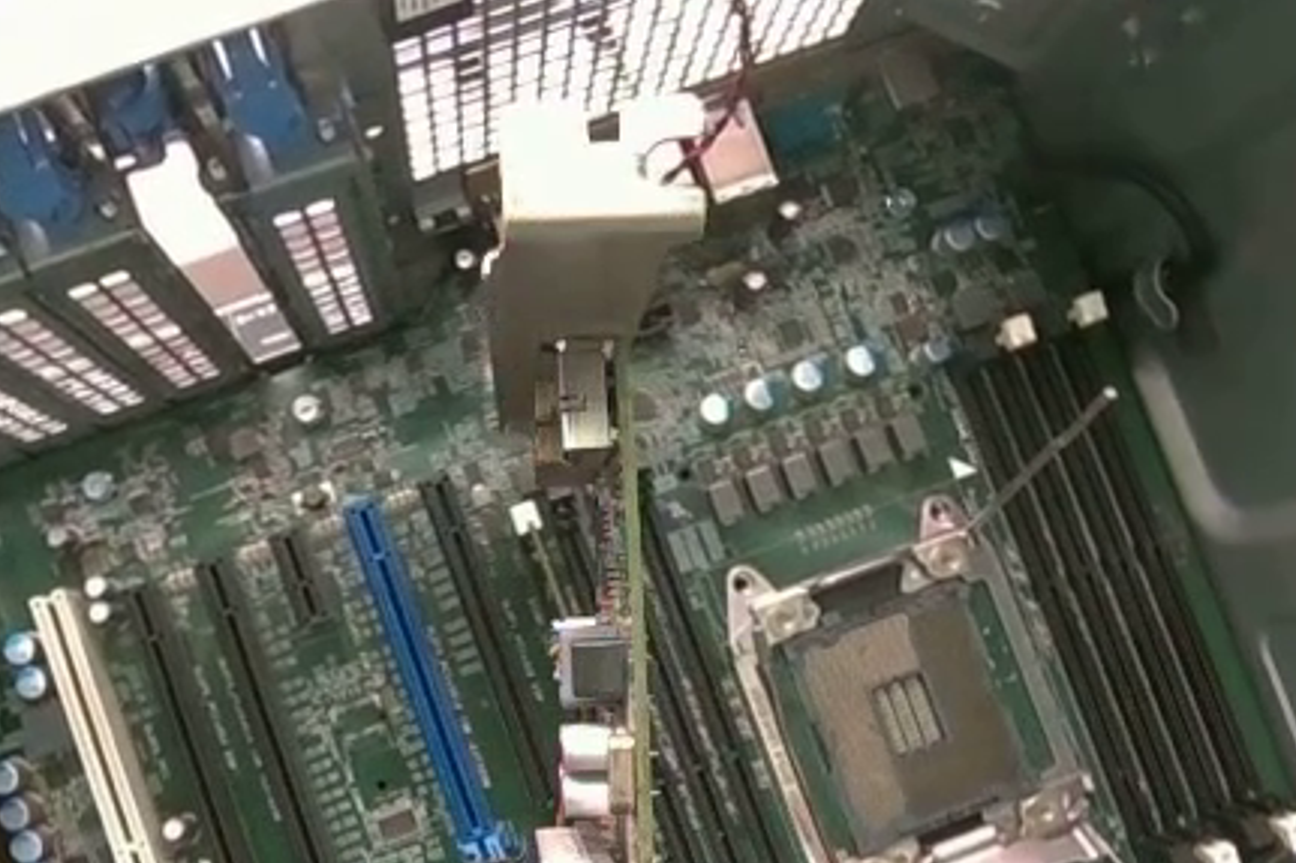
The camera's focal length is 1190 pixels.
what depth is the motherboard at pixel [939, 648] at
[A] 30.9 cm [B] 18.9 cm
[A] 30.9 cm
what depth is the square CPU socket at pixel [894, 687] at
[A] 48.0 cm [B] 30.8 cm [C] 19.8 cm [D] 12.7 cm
[B] 30.8 cm
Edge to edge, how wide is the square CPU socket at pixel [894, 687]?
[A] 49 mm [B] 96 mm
[A] 49 mm
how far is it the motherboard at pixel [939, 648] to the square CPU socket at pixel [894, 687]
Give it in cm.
1.6 cm
